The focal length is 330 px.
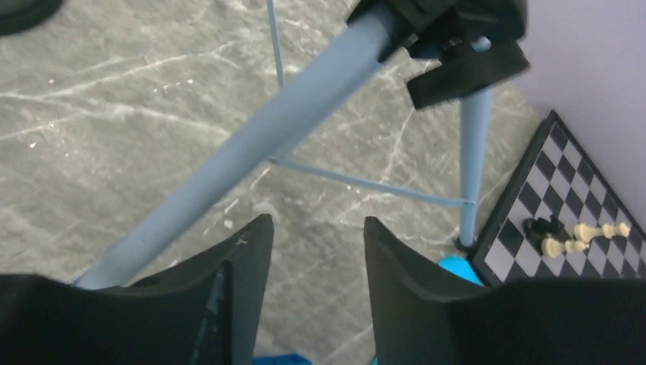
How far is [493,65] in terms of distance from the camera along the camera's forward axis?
9.6cm

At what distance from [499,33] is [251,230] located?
103 millimetres

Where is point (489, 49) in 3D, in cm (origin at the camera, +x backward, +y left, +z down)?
(-9.7, -4.7, -3.9)

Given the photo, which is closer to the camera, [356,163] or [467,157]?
[467,157]

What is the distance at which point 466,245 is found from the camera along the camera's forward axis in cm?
34.8

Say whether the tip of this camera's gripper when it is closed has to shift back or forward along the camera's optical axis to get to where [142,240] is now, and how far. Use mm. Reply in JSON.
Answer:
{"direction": "back", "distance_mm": 38}

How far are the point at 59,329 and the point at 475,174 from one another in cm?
20.6

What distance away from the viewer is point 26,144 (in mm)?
223

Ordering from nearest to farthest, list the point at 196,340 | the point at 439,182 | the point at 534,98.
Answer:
the point at 196,340 < the point at 439,182 < the point at 534,98

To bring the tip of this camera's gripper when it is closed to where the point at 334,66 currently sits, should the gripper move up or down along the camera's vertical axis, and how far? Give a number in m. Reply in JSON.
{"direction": "up", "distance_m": 0.051}

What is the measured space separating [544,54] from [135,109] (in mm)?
513

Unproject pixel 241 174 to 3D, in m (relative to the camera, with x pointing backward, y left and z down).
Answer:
(-0.104, 0.028, -0.002)

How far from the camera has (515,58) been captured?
0.320 feet

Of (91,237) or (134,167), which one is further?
(134,167)

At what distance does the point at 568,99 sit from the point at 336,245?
0.427 meters

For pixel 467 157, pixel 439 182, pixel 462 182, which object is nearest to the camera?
pixel 467 157

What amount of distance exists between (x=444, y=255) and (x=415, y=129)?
0.487 ft

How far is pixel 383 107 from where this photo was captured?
377 millimetres

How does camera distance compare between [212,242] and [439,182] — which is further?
[439,182]

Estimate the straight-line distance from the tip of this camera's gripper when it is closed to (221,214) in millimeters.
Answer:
146

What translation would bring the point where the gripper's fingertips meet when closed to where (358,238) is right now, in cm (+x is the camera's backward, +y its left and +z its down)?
(-17.1, -3.4, 3.7)

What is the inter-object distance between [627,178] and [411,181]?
39.7 cm

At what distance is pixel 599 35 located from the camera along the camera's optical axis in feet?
1.351

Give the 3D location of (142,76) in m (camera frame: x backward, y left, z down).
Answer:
(-0.268, 0.152, -0.086)

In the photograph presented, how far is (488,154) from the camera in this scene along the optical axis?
44.1 cm

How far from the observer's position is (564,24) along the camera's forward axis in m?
0.425

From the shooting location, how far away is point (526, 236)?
0.402 meters
